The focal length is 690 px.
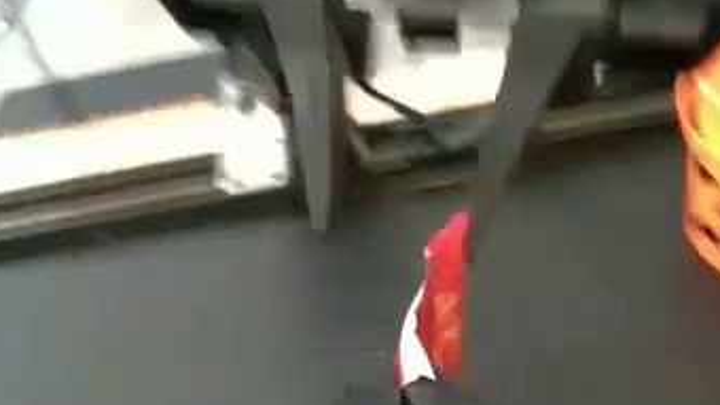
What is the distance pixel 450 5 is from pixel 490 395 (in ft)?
0.776

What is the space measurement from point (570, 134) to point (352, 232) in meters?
0.200

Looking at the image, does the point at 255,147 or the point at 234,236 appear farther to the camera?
the point at 255,147

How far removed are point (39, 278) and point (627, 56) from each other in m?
0.447

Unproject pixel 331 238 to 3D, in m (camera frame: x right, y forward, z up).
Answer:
(-0.022, 0.514, -0.028)

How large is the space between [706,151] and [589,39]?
241 millimetres

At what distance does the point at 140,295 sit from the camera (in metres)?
0.485

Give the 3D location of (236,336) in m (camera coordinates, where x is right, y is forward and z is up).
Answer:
(-0.082, 0.443, -0.088)

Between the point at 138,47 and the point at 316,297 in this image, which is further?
the point at 138,47

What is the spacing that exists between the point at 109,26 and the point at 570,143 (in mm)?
3155

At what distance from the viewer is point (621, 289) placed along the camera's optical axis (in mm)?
440

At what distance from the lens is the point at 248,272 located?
493 mm

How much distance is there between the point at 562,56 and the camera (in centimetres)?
20.5

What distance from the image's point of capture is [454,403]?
0.277 ft

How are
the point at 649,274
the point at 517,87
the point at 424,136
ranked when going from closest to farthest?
1. the point at 517,87
2. the point at 649,274
3. the point at 424,136

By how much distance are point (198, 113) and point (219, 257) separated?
8.25 inches

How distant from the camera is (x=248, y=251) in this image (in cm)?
51.1

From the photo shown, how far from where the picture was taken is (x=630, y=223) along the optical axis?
0.490 m

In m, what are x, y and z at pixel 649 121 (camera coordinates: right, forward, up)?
(0.234, 0.576, 0.064)

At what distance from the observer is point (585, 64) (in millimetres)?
224

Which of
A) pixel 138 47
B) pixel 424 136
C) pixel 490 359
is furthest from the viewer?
pixel 138 47

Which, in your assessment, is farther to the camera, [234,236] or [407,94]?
[407,94]

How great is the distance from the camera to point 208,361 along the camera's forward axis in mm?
429
